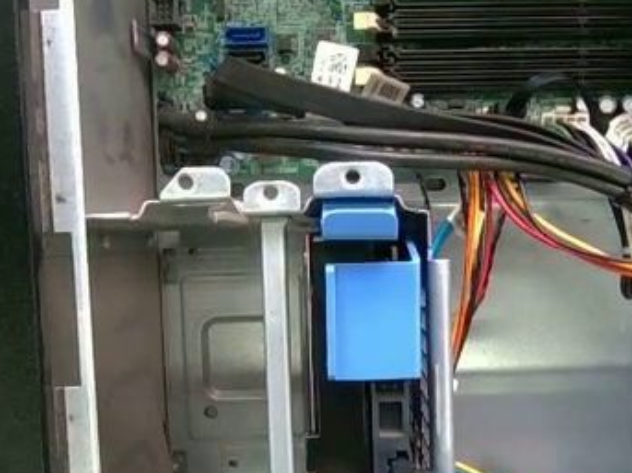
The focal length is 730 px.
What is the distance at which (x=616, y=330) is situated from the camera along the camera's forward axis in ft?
1.03

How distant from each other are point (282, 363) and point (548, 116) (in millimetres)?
168

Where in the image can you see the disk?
(369, 459)

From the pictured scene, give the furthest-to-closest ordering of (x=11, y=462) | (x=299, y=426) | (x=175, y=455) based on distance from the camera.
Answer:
(x=175, y=455) > (x=299, y=426) > (x=11, y=462)

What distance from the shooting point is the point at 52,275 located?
152 mm

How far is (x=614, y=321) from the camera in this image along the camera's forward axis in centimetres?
31.4

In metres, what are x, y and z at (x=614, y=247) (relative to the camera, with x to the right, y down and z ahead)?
(0.132, 0.005, 0.314)

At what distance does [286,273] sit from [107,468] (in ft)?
0.34

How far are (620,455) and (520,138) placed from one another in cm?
16.5

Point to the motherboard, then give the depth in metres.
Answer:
(550, 0), 0.294 metres

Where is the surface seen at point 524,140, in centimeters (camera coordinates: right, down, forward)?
(6.8, -3.1, 23.9)

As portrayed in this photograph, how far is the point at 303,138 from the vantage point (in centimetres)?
23.7

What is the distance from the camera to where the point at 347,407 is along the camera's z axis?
0.16 meters

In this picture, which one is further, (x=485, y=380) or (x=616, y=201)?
(x=485, y=380)

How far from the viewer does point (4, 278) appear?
14.7 centimetres

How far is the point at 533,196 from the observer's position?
31.5cm

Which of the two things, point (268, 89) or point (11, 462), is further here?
point (268, 89)

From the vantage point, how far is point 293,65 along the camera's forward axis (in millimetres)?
303

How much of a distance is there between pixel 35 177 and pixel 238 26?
0.17 meters

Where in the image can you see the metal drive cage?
(209, 403)
